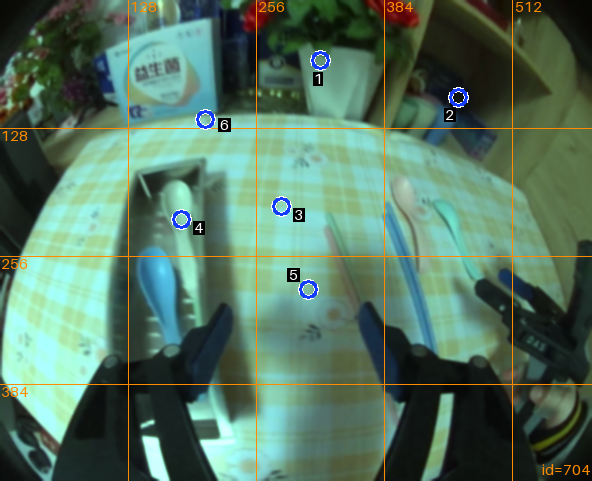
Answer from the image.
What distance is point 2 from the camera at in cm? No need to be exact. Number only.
49
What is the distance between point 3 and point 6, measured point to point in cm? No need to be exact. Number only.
28
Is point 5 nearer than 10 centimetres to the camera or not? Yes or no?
No
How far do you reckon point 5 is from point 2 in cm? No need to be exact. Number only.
82
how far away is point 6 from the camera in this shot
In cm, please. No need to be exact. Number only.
37
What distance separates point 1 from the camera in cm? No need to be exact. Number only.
29
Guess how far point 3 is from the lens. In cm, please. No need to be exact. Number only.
27
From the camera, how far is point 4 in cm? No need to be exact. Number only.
23
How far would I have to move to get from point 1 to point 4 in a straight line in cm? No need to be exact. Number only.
33
